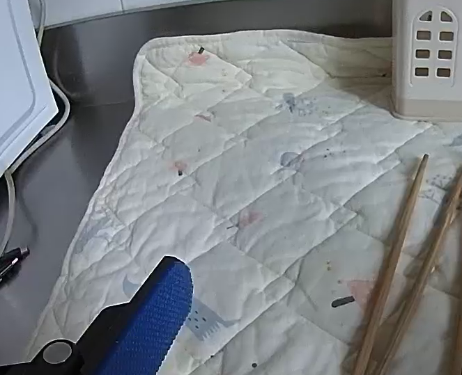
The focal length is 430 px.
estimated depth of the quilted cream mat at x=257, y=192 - 14.1 inches
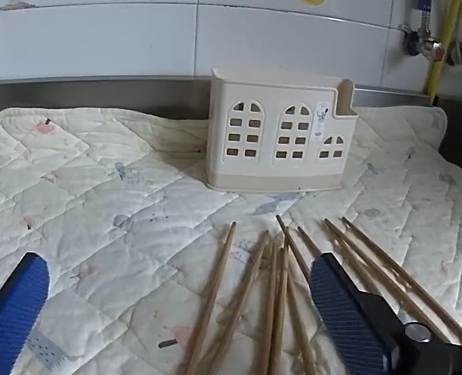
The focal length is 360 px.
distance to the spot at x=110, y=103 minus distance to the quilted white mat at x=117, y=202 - 2.9 inches
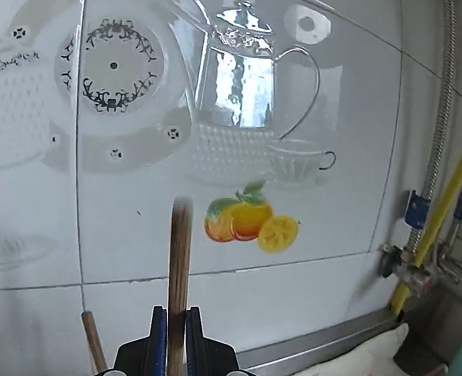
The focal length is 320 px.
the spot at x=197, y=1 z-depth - 8.0 inches
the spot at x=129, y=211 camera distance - 8.7 inches
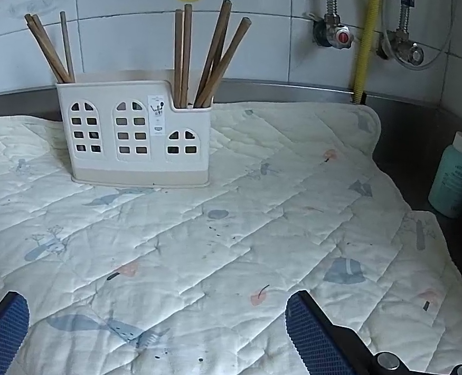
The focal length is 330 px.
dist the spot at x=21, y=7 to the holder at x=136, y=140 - 12.7 inches
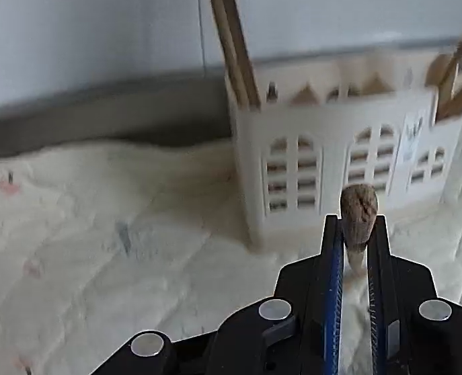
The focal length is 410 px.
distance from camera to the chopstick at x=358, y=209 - 5.0 inches
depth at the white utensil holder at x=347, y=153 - 11.5 inches
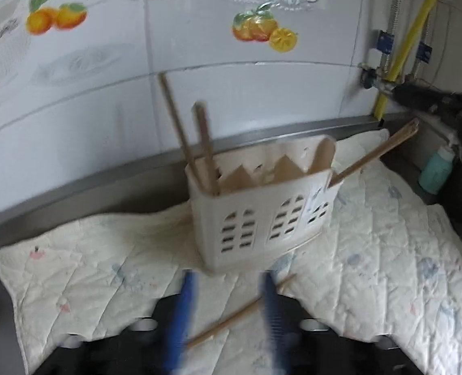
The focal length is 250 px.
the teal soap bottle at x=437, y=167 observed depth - 17.3 inches
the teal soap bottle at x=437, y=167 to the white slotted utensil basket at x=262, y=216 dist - 19.4 inches
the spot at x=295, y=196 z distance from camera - 10.3 inches
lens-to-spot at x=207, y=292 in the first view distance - 11.2 inches
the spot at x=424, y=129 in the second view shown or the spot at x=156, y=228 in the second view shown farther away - the spot at x=424, y=129 in the second view shown
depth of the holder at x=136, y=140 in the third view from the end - 15.3 inches
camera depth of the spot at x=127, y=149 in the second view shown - 19.8 inches
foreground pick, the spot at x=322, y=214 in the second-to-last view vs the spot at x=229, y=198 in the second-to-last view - the spot at x=322, y=214 in the second-to-last view
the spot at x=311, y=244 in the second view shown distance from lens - 14.9 inches
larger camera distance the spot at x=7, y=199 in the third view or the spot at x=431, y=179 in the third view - the spot at x=431, y=179 in the third view
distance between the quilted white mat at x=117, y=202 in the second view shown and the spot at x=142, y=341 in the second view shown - 7.8 inches
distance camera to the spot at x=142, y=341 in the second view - 10.1 inches
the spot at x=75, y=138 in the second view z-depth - 19.0 inches
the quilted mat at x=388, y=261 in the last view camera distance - 13.0 inches
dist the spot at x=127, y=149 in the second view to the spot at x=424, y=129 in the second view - 21.1 inches
